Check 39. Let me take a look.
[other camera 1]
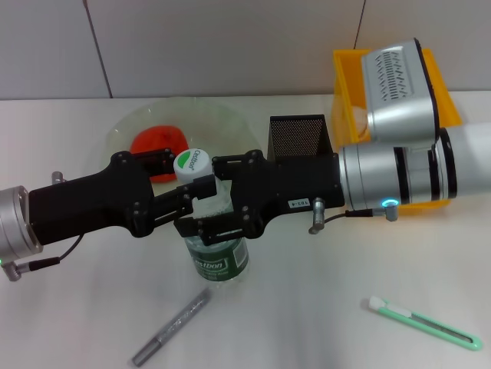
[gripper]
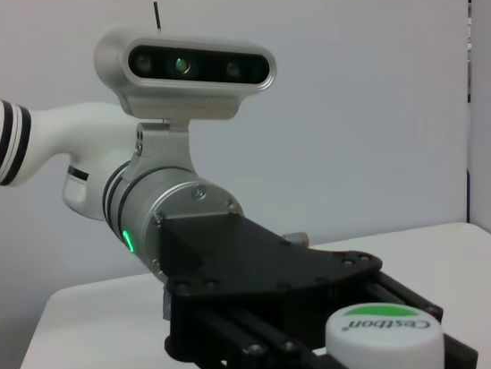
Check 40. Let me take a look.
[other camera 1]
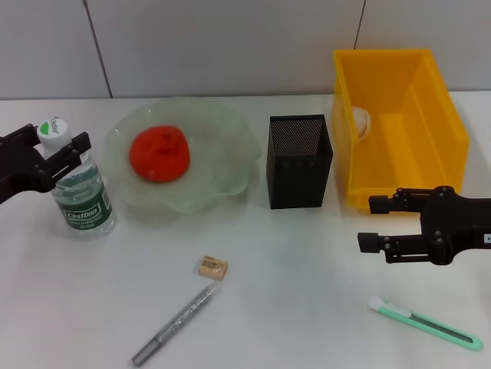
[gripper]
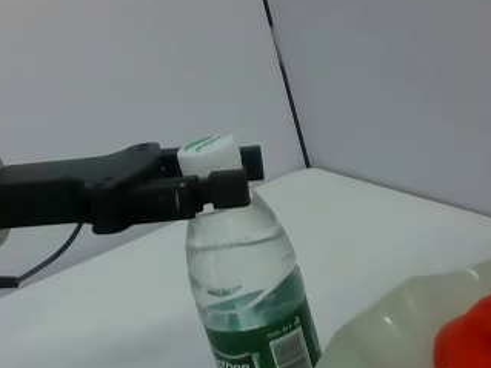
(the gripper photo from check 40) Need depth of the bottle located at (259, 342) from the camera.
49.2cm.
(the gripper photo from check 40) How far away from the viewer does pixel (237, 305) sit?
It's roughly 48.9cm from the lens.
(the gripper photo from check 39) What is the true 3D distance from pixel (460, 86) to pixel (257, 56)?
Best guess: 56.0cm.
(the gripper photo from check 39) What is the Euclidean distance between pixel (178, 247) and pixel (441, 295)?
Around 46.4cm, point to point.
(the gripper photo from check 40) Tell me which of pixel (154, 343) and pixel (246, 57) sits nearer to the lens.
Closer: pixel (154, 343)
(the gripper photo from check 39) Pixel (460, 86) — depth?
Roughly 74.8cm.
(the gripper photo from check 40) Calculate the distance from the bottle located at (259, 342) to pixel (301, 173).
Somewhere around 50.8cm.
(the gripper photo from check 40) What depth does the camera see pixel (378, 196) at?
Depth: 86.4cm.
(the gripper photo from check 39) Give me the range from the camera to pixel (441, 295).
Estimated at 61.3cm.
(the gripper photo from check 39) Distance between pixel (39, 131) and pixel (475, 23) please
They're about 58.3cm apart.
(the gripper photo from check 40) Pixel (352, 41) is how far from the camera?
It's about 82.9cm away.
